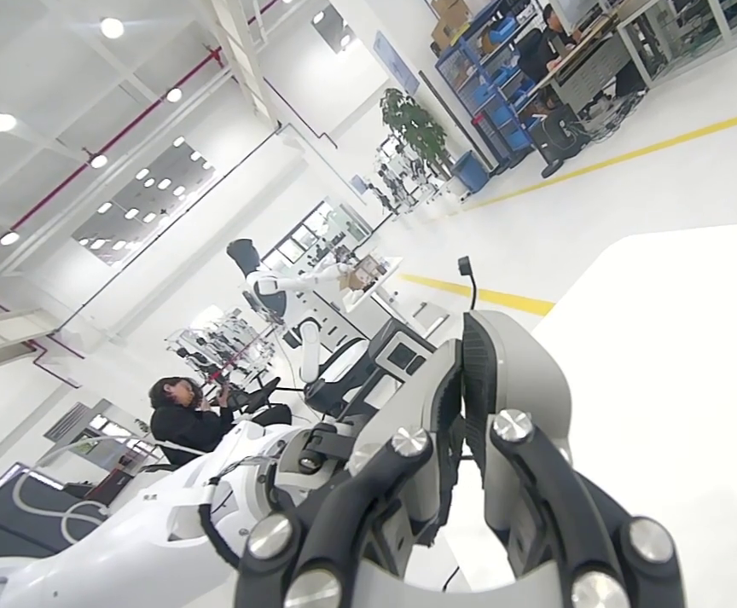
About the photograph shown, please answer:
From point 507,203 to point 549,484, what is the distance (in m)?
4.182

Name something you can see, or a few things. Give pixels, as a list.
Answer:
- zip tie (464, 265)

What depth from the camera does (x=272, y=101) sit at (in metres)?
6.621

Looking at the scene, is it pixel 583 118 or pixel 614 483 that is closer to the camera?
pixel 614 483

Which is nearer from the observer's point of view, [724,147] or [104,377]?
[724,147]

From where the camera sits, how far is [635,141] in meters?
2.523

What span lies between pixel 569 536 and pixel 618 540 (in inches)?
0.48

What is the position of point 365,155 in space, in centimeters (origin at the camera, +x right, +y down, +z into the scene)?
(5.1, -233.1, 641.2)

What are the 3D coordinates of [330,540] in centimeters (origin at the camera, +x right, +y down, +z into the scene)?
(-0.6, 4.2, 6.8)

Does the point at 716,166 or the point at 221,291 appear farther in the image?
the point at 221,291

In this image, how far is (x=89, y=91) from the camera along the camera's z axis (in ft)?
19.243

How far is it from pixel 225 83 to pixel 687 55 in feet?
20.889

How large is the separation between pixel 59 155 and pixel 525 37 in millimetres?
5982

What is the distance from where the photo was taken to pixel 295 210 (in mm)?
6736

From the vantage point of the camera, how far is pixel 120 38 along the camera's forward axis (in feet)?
18.479

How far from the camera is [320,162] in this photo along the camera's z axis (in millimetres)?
6652

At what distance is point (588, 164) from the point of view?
9.606 ft

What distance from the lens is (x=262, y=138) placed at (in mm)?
6851
